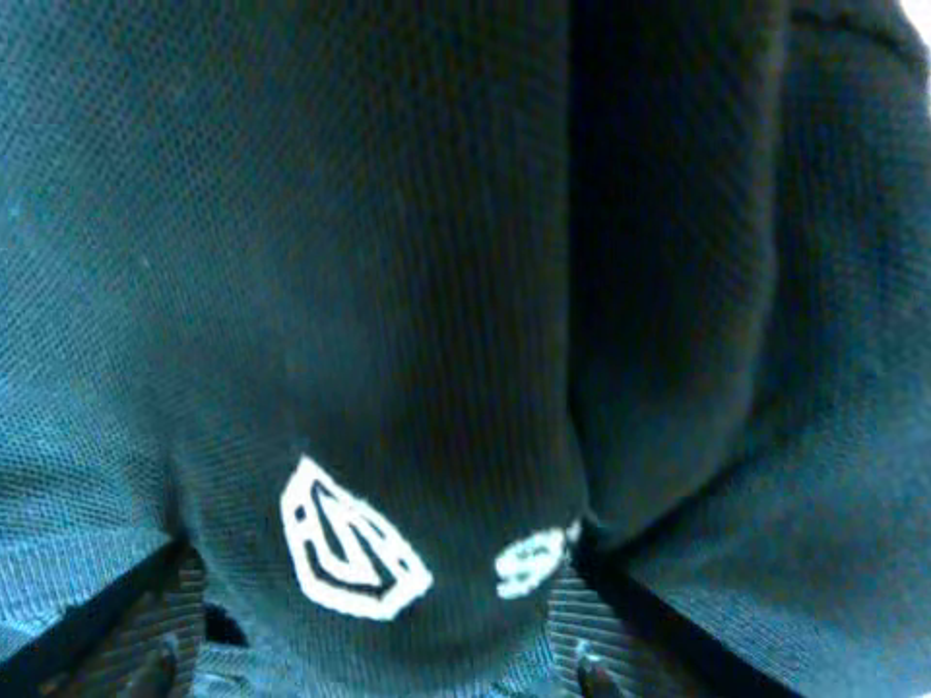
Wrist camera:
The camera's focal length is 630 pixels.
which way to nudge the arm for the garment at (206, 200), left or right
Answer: Left.
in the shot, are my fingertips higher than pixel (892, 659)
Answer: Yes.
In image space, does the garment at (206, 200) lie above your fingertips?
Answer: Yes.
